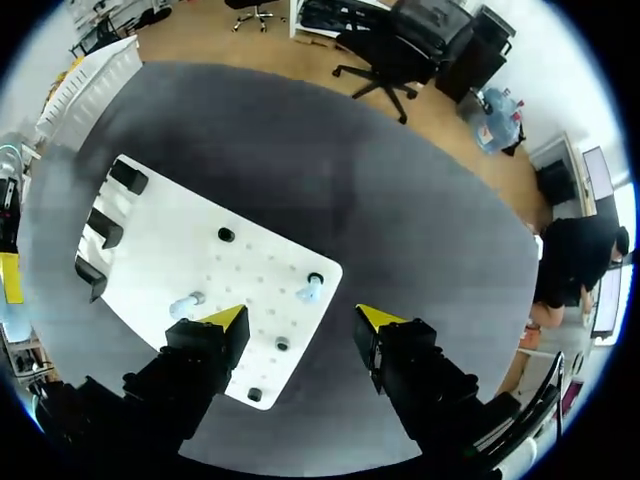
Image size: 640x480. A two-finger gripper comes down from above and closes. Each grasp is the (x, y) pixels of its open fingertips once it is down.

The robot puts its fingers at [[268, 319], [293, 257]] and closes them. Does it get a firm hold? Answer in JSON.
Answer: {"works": false, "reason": "misses"}

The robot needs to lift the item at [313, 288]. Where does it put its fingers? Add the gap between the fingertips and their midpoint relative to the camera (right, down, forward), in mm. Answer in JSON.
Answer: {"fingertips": [[278, 273], [339, 303]], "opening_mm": 55, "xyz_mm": [1, 45, 164]}

